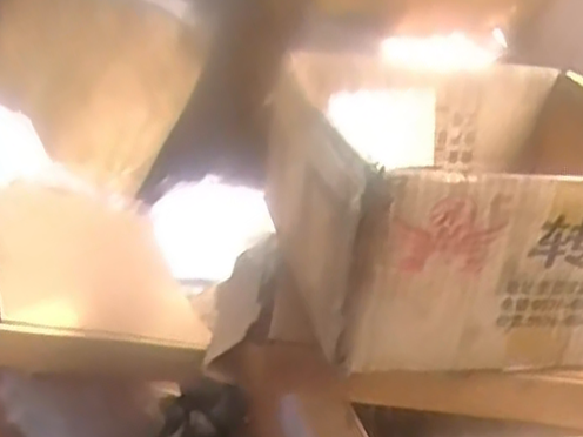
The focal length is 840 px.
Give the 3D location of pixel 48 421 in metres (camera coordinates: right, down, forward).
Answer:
(-0.223, 0.186, 0.780)

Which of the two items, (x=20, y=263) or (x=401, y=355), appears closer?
(x=401, y=355)

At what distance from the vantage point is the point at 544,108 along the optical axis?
0.792m

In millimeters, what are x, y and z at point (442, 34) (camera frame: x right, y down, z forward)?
(239, -290, 1317)

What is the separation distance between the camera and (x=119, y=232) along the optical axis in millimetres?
987

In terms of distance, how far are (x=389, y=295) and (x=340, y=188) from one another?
74mm

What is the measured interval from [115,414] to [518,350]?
398 mm

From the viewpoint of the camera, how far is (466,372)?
558 mm

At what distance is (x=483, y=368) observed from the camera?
21.88 inches

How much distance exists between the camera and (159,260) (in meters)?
1.030

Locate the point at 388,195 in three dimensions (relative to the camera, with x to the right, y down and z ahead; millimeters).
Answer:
(56, -13, 481)

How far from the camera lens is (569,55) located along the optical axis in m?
1.345

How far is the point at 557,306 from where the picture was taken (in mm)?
537

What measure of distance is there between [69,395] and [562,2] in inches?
39.23

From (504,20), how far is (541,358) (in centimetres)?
89.9

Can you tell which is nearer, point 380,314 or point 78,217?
point 380,314

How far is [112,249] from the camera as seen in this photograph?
3.228 feet

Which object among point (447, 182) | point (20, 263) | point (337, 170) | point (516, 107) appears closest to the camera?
point (447, 182)

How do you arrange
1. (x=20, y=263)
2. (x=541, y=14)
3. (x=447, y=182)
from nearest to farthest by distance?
(x=447, y=182), (x=20, y=263), (x=541, y=14)

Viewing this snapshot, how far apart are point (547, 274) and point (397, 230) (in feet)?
0.350

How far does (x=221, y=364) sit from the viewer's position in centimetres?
58.5

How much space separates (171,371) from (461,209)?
367 millimetres

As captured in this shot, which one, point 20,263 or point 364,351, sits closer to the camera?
point 364,351
